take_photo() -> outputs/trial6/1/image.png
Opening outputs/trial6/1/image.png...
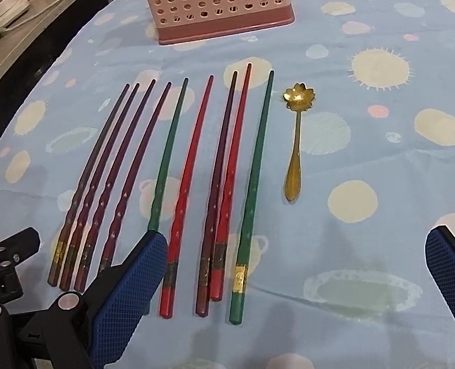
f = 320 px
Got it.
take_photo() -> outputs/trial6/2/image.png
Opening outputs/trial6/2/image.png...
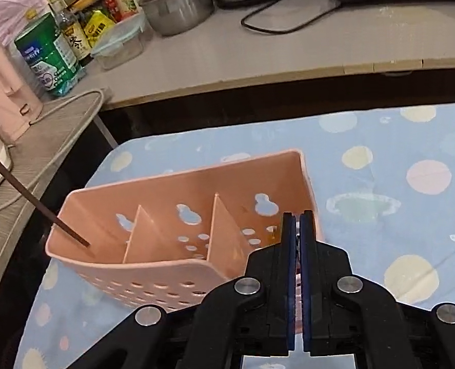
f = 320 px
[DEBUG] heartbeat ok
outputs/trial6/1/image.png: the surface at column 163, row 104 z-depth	32.3 centimetres
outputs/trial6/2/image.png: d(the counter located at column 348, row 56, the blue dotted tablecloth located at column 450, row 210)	27.8 centimetres
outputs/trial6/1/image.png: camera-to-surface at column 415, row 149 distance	22.1 centimetres
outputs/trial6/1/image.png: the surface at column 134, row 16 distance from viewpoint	48.8 centimetres
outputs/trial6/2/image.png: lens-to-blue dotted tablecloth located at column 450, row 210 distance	24.7 centimetres
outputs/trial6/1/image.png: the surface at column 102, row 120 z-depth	33.6 centimetres
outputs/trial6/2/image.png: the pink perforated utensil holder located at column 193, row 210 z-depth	22.8 centimetres
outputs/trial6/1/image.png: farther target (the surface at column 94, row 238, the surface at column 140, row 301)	The surface at column 94, row 238
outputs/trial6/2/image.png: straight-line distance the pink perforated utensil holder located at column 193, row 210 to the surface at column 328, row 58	33.4 centimetres
